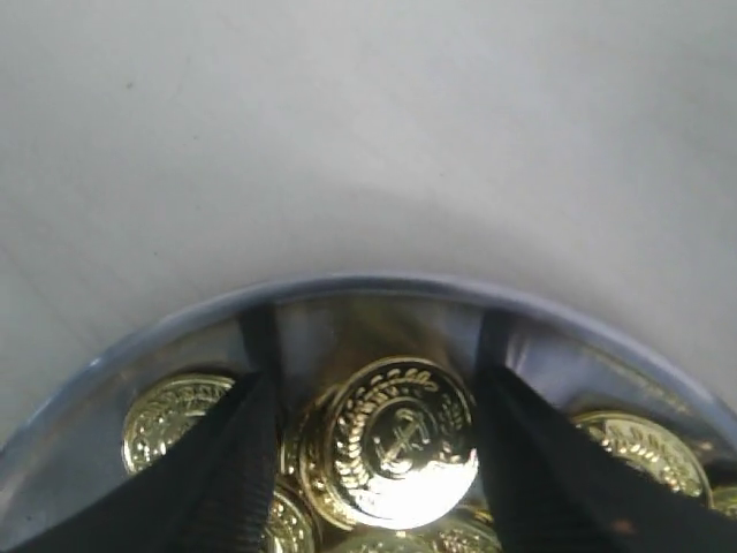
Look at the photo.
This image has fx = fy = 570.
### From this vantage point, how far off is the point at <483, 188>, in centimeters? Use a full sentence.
The distance from the camera to the point at <483, 188> is 12.5 cm.

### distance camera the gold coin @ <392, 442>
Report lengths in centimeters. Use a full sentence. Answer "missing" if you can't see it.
Looking through the camera, the gold coin @ <392, 442> is about 11.4 cm away.

